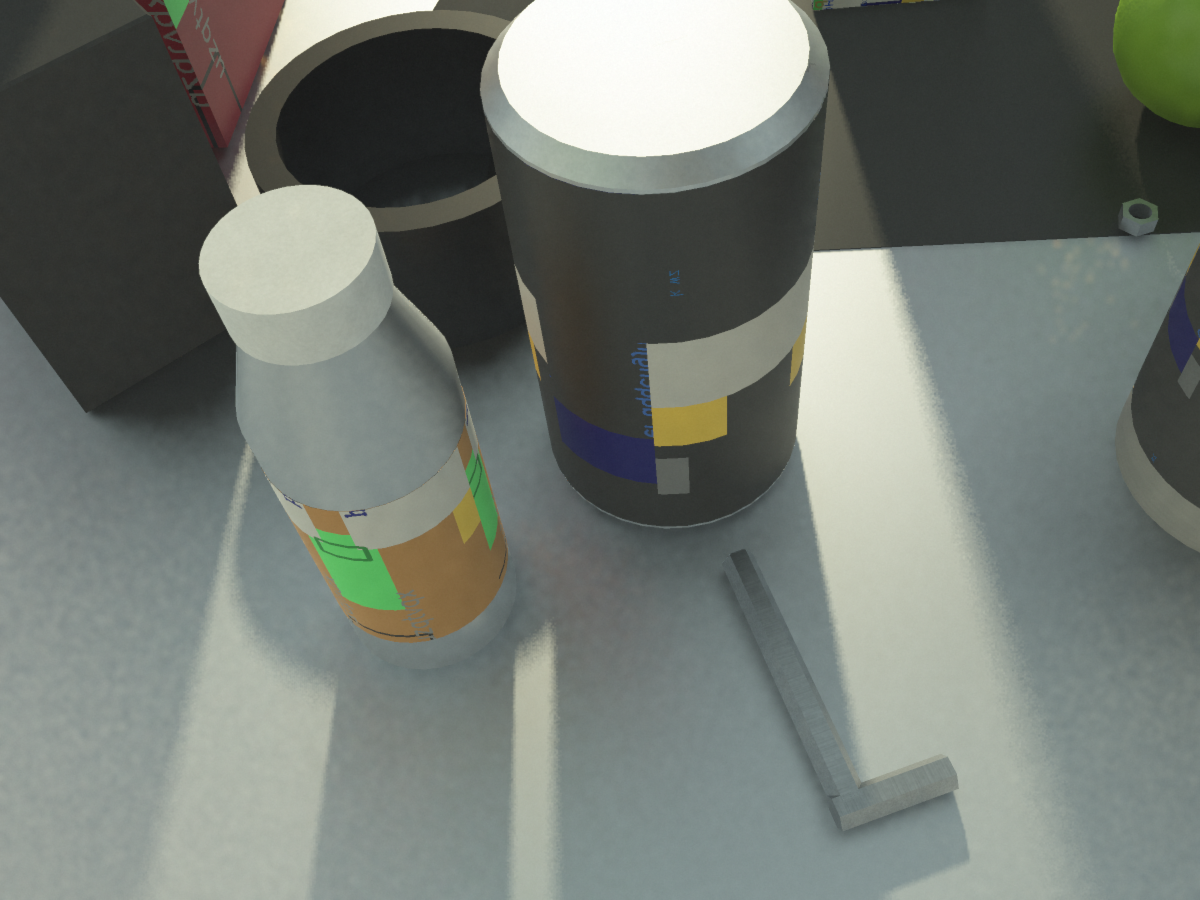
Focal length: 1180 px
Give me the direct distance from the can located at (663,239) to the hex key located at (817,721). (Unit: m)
That's roughly 0.116m.

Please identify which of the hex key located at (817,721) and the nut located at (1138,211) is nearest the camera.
The hex key is nearer.

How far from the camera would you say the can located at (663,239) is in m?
Around 0.214m.

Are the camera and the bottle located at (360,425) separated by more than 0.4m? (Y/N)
N

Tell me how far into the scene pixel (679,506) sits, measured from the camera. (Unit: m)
Pixel (679,506) sits about 0.289m away.

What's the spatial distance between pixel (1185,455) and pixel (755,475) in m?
That's roughly 0.098m.

